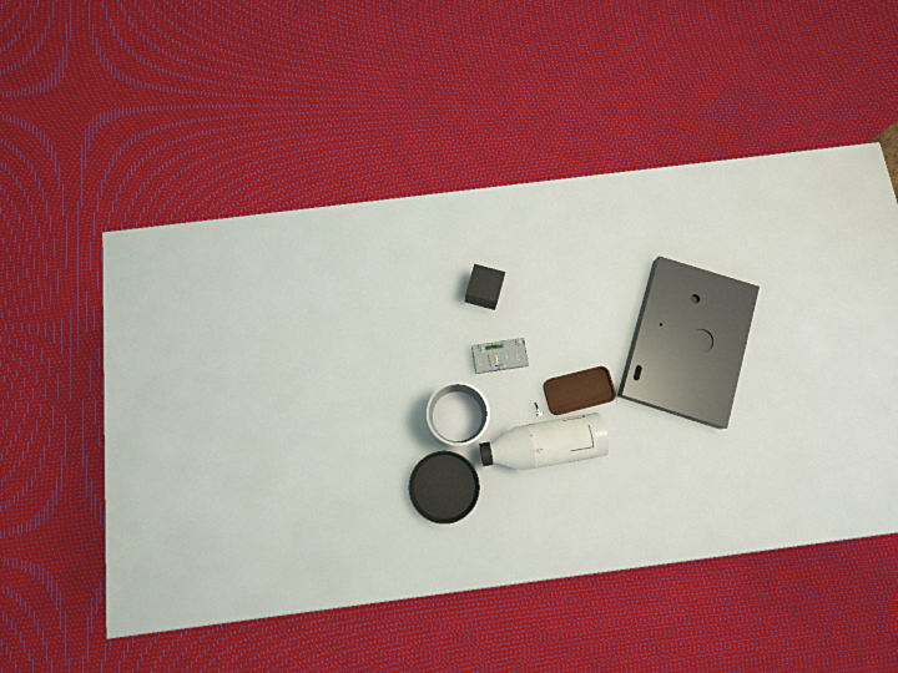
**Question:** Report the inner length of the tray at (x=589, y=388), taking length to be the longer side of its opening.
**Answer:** 9 cm

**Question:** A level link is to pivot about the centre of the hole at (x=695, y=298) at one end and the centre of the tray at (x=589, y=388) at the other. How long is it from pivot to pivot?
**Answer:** 20 cm

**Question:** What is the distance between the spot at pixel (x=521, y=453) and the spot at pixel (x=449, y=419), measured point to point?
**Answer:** 11 cm

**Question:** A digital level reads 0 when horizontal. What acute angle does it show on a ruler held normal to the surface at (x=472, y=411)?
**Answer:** 89 deg

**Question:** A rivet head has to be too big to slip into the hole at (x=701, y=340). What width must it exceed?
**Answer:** 3 cm

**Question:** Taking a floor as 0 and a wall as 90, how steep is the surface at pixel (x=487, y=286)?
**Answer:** 0 deg

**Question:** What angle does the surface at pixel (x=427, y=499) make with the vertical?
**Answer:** 90 deg

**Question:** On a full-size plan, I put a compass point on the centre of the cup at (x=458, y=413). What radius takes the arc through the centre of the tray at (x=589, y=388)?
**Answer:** 17 cm

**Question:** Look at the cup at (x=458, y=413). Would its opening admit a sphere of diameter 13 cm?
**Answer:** nope

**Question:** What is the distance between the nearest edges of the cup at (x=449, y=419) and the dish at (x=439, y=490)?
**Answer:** 1 cm

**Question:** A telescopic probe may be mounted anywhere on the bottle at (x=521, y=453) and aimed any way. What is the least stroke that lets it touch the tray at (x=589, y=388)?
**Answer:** 1 cm

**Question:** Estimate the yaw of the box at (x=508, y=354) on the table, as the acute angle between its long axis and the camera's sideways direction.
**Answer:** 8 deg

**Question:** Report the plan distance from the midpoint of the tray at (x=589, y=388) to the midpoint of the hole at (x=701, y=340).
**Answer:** 18 cm

